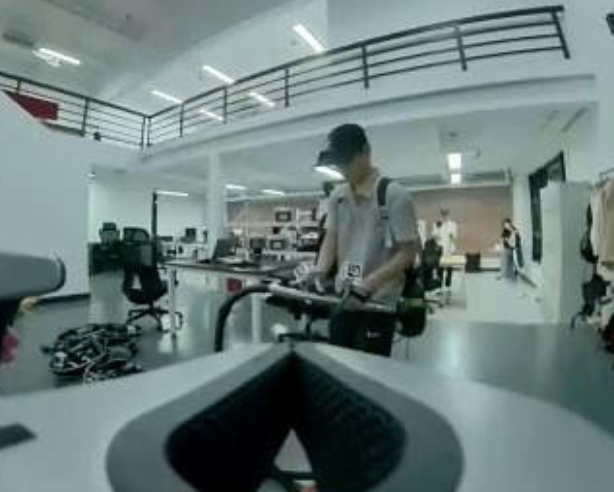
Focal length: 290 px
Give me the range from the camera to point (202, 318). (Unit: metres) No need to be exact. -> 3.5m
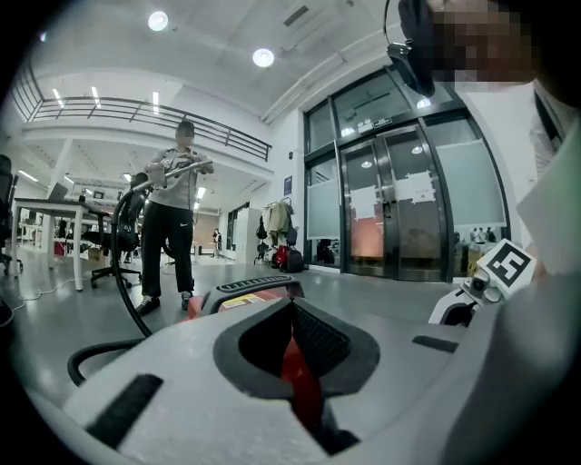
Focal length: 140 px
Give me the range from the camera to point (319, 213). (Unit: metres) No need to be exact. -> 3.0m
